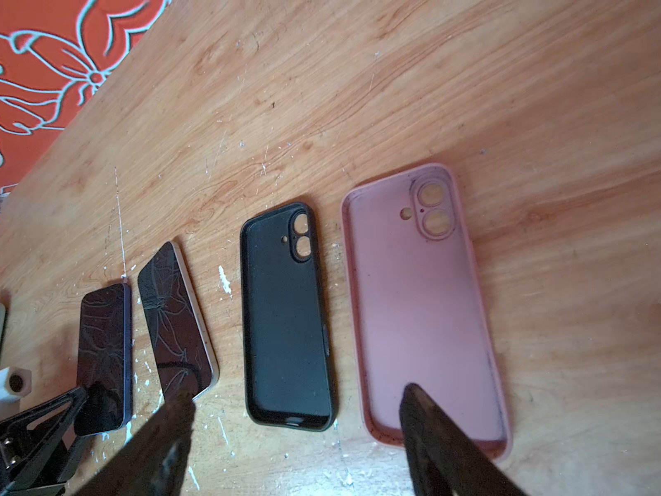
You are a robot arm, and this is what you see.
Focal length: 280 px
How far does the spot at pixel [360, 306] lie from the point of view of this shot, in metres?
roughly 0.191 metres
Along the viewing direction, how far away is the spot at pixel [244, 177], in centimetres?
roughly 25.8 centimetres
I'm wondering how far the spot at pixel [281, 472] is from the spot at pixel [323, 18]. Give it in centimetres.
roughly 34.4 centimetres
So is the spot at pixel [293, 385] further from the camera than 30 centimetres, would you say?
no
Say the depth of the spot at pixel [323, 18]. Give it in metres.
roughly 0.246 metres
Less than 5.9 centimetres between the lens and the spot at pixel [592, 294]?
no
